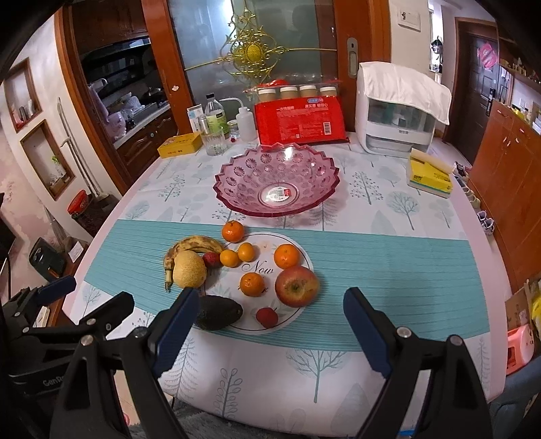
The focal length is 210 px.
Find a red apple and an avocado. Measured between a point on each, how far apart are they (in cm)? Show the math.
Red apple: pixel (296, 285), depth ≈ 28.9 cm
Avocado: pixel (218, 311), depth ≈ 28.3 cm
Gap across the image ≈ 12.0 cm
Depth gap = 28.9 − 28.3 = 0.6 cm
Distance = √(gap across the image² + depth gap²) = √(12.0² + 0.6²) = 12.0 cm
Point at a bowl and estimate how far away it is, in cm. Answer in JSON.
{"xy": [277, 180], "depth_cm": 52.7}
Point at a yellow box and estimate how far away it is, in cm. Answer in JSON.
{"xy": [186, 144], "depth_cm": 69.3}
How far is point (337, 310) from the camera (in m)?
0.306
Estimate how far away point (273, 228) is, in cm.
43.1
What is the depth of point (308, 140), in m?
0.605
